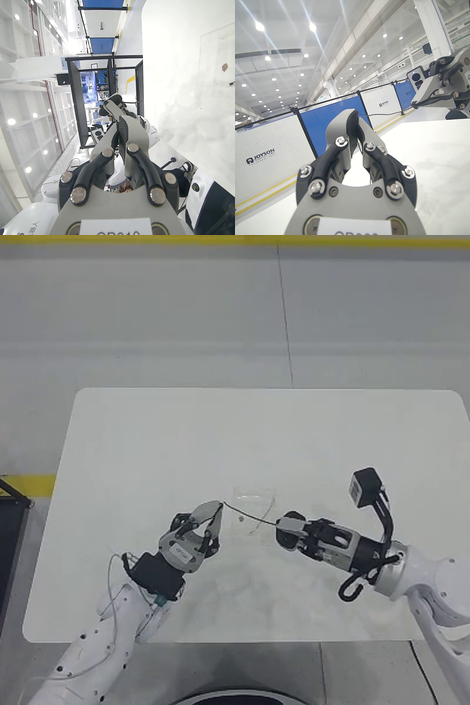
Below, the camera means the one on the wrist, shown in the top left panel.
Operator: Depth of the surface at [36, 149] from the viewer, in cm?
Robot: approximately 364.9 cm
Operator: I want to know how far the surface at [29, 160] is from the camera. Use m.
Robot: approximately 3.276 m
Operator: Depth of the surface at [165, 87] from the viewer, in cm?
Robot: approximately 38.9 cm
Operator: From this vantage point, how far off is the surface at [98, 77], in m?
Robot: approximately 4.199 m
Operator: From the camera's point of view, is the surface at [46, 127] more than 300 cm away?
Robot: yep
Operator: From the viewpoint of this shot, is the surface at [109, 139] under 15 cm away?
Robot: yep
